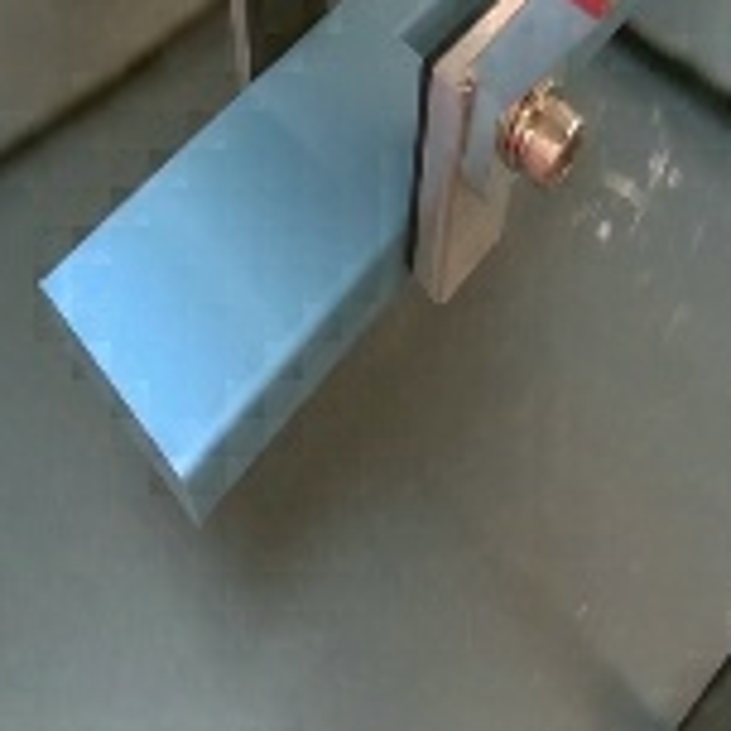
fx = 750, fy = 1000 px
Between point (189,60) and point (401,516), the nearer to the camera turns out to be point (401,516).
The distance between the camera and the grey floor located at (16,651) comes out to 17 cm.
Between point (276,656) and point (170,146), the one that lies farther from the camera is point (170,146).
When point (492,257) and point (718,704) are compared by camera distance, the farther is point (492,257).
The camera sees point (516,444) at a depth of 19 cm.
